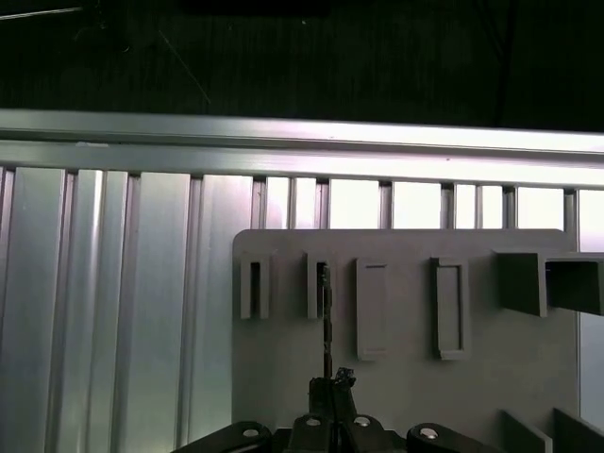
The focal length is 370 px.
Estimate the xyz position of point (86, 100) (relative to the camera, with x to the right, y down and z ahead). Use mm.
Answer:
(-594, -358, 1018)

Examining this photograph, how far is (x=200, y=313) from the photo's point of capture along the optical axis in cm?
22.7

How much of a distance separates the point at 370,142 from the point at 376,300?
0.320ft

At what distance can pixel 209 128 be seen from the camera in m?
0.23

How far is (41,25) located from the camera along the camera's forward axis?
3.337 feet

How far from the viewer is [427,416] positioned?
222 millimetres

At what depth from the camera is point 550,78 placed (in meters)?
1.03

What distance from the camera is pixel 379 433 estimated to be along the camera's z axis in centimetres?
10.2

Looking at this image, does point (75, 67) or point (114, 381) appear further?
point (75, 67)

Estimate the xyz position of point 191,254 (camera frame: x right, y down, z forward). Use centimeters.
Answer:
(-6.8, 1.5, 22.8)

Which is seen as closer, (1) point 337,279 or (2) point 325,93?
(1) point 337,279

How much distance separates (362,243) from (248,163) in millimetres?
86

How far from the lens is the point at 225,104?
1.02 metres

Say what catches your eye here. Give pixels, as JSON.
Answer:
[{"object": "ram", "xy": [327, 321]}]

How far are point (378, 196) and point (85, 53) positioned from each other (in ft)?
3.67

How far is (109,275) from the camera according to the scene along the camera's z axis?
0.23m

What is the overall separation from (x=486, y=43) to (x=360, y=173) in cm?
104.9
